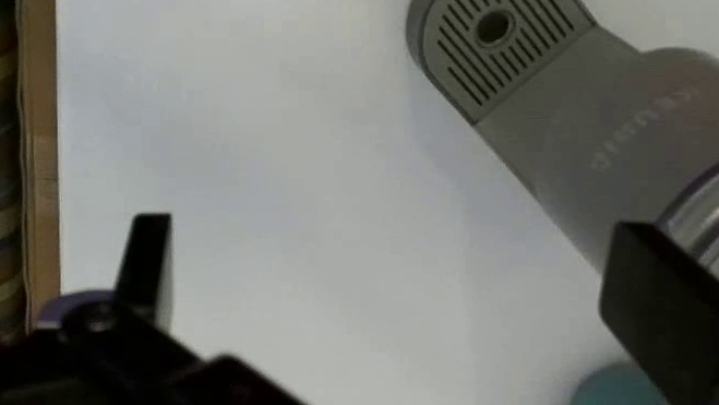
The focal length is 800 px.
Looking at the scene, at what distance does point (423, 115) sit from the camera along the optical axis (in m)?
0.62

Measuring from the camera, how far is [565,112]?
392mm

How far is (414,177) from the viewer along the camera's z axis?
648mm

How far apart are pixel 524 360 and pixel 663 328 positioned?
664 mm

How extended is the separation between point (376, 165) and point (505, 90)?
112 mm

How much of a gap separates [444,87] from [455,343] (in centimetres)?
27.7

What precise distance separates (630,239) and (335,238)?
507mm

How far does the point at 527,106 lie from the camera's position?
1.872 ft

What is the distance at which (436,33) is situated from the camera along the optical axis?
1.823ft

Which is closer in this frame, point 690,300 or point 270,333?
point 690,300

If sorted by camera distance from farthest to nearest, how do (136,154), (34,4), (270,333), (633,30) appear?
(270,333)
(633,30)
(136,154)
(34,4)

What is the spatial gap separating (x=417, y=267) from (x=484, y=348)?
0.13 m

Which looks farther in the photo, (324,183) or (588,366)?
(588,366)

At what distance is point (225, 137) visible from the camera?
0.58 m

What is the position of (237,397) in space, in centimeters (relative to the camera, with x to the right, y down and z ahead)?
(-1.4, 2.2, 9.2)

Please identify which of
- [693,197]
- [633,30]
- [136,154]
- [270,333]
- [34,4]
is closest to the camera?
[693,197]

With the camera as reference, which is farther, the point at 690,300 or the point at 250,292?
the point at 250,292

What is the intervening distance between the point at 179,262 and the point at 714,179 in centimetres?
42.6

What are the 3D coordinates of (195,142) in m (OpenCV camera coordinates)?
(-0.121, -0.044, 0.578)

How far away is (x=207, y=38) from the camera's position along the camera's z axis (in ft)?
1.76

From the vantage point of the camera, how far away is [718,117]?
0.33 metres

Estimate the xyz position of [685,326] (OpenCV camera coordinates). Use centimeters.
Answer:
(5.3, 2.0, 14.2)

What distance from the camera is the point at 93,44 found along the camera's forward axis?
20.39 inches
